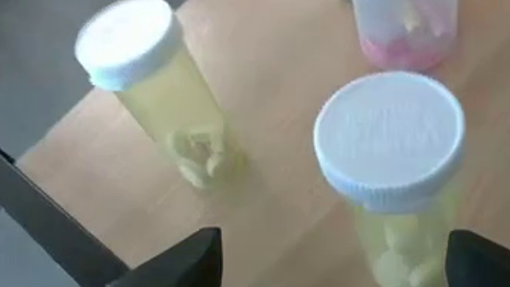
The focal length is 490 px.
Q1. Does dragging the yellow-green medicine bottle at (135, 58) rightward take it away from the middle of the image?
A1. no

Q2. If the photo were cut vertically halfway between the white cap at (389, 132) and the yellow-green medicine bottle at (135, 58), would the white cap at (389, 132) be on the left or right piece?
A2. right

